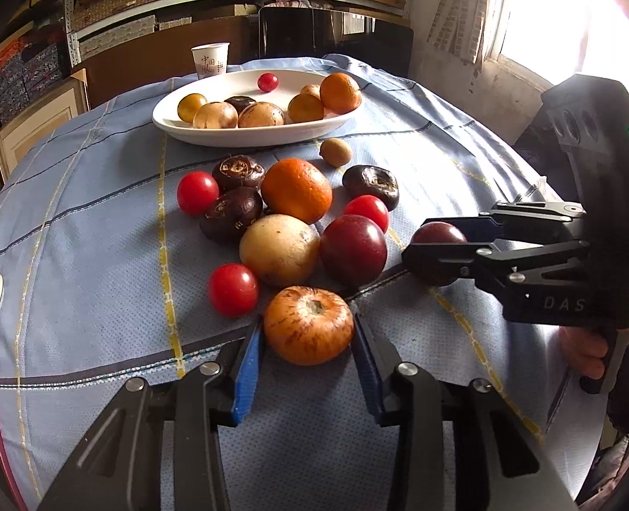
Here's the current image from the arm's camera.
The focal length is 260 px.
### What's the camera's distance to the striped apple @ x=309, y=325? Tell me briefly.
The distance between the lens and the striped apple @ x=309, y=325 is 10.1 centimetres.

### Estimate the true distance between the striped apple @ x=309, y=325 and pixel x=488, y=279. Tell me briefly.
The straight-line distance between the striped apple @ x=309, y=325 and pixel x=488, y=279 is 8.4 centimetres.

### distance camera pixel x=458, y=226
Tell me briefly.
The depth of pixel x=458, y=226 is 15.4 centimetres.

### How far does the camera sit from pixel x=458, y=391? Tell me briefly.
Pixel x=458, y=391 has a depth from the camera of 6.7 centimetres.

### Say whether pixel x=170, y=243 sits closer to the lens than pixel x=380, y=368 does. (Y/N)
N

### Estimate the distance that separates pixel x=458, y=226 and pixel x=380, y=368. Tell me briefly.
The distance separating pixel x=458, y=226 and pixel x=380, y=368 is roughly 12.2 centimetres.

